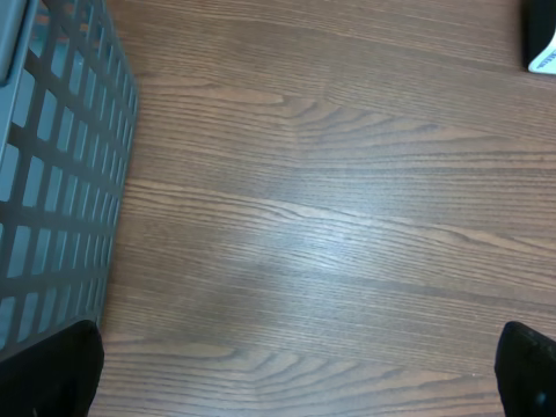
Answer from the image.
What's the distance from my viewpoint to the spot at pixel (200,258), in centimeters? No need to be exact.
I'd say 41 centimeters.
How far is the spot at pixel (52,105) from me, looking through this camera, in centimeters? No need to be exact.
About 21 centimeters from the camera.
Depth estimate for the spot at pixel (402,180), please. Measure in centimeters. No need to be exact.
About 43 centimeters.
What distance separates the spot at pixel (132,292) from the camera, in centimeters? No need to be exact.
The camera is 40 centimeters from the spot at pixel (132,292).
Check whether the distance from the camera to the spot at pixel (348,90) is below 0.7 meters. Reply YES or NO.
YES
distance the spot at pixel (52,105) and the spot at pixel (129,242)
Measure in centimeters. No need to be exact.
Best guess: 22 centimeters.
